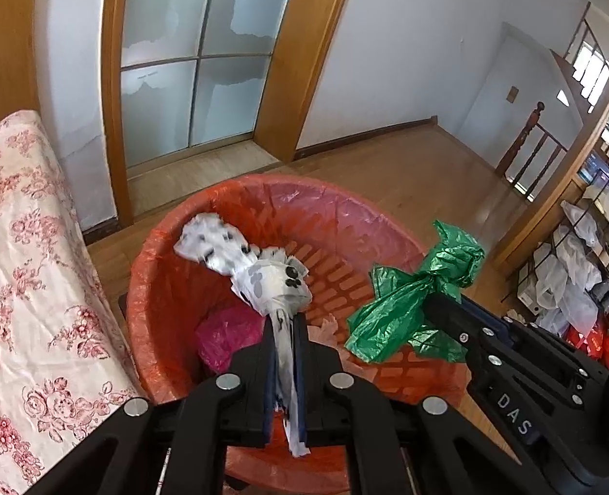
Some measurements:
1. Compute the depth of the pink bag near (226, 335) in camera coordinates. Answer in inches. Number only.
13.7
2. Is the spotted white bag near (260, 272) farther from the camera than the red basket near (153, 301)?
no
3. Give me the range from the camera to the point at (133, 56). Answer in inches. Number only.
33.4
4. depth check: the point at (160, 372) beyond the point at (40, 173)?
no
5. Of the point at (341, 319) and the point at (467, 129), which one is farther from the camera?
point at (467, 129)
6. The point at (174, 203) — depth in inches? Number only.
49.0
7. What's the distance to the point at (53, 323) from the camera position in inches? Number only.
5.2
